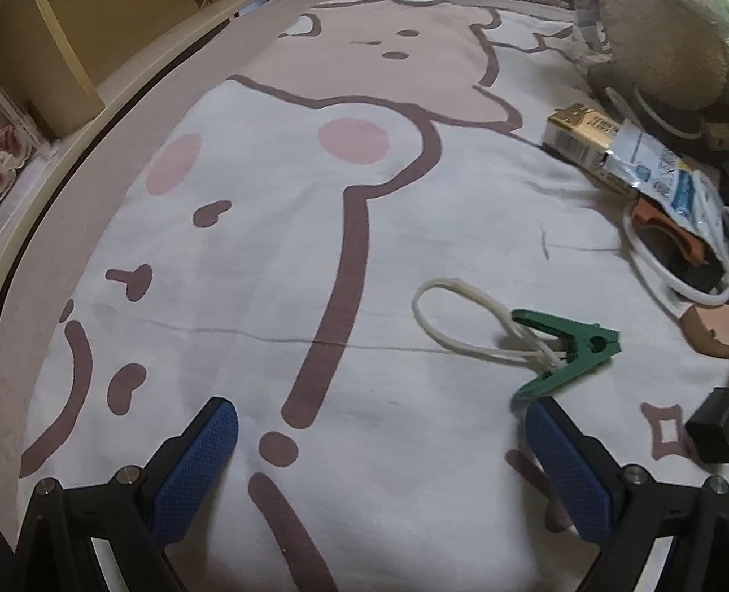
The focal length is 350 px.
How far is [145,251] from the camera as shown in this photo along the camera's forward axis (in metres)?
0.149

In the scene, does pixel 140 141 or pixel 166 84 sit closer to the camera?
pixel 140 141

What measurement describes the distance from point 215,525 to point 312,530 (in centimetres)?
3.3

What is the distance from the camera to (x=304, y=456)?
102 millimetres

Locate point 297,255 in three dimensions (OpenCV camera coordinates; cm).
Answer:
(-2.9, -1.8, 14.8)

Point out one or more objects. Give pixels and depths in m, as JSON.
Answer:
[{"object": "green clip", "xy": [582, 345], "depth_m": 0.110}]

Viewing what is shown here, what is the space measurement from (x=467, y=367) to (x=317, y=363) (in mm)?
54

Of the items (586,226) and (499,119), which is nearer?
(586,226)

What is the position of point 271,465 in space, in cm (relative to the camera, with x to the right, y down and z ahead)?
(-3.1, 5.5, 10.1)

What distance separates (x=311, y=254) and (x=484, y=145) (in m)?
0.129

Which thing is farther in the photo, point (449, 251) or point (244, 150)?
point (244, 150)

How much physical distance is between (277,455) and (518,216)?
0.152 metres

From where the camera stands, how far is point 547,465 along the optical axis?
84mm

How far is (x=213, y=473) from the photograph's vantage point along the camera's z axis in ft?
0.284

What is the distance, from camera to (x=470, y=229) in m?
0.155

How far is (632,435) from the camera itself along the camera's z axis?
3.75 inches

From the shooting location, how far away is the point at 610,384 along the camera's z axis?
0.109 metres

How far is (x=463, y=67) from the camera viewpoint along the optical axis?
0.259m
